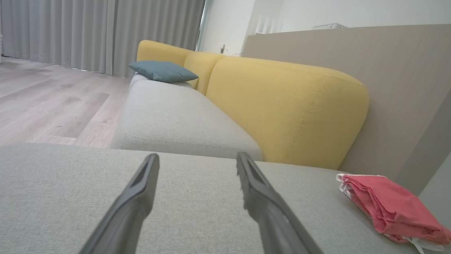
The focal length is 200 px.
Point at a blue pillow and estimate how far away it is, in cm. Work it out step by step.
Location: (165, 72)
Edge pixels: (133, 69), (194, 74)
Size in pixels = sqrt((194 - 133)**2 + (74 - 69)**2) = 61 px
Physical size ~ 55.1 cm
Distance = focal length * physical size / size in pixels = 200 * 55.1 / 61 = 180.7 cm
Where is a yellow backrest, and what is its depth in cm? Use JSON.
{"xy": [297, 104], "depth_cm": 69.8}
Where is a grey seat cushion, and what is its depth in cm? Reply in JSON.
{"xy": [172, 122], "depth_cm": 73.6}
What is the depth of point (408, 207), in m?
0.35
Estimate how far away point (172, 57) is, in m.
2.71
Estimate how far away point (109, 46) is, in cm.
323.9
